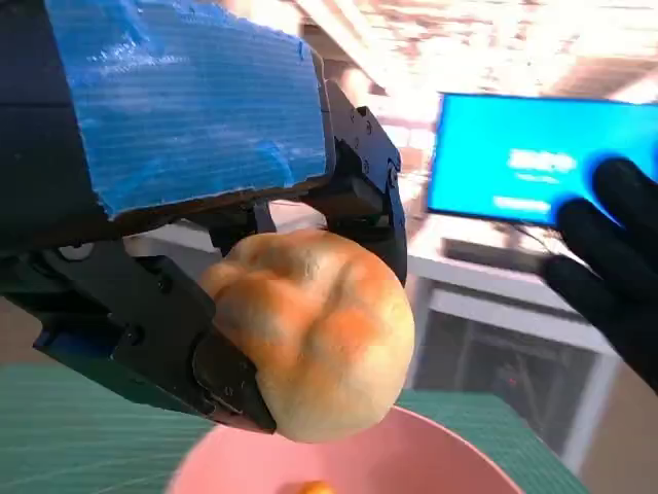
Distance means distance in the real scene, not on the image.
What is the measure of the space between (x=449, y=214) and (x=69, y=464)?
1053 mm

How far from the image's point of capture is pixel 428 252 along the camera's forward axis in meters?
1.091

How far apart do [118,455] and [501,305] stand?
2.921 feet

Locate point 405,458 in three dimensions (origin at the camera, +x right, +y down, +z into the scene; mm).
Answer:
(57, 153, 293)

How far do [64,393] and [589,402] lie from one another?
51.08 inches

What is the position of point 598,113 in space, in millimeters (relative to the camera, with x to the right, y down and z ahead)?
(687, -344, 1011)

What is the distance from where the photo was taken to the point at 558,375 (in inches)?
47.42

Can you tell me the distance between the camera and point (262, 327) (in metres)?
0.117

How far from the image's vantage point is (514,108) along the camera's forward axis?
1072 millimetres

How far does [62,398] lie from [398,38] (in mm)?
5899

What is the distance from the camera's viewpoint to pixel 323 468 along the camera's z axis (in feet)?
0.957

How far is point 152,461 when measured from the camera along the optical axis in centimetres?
33.2

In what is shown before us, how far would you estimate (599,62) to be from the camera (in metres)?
4.508

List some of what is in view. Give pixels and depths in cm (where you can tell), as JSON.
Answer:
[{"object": "roll", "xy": [314, 331]}, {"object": "pink bowl", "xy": [411, 457], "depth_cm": 29.1}]

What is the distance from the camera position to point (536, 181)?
1076 millimetres

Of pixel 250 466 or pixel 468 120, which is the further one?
pixel 468 120

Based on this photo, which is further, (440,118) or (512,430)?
(440,118)
